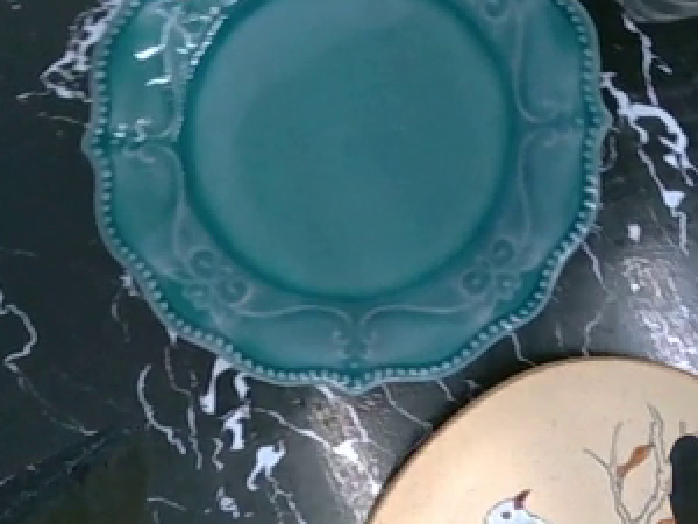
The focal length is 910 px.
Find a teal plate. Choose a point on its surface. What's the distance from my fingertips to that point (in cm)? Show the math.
Where the fingertips would meet: pixel (410, 450), depth: about 14.9 cm
Teal plate: pixel (350, 126), depth: about 37.1 cm
Ahead = object depth - fingertip depth = 37.1 - 14.9 = 22.2 cm
Right of the fingertips: about -2.8 cm
Down from the fingertips: about -10.3 cm
Distance = sqrt(ahead^2 + right^2 + down^2) = sqrt(22.2^2 + (-2.8)^2 + (-10.3)^2) = 24.6 cm
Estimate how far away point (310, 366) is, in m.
0.360
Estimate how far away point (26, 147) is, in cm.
38.4
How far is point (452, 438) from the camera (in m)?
0.356
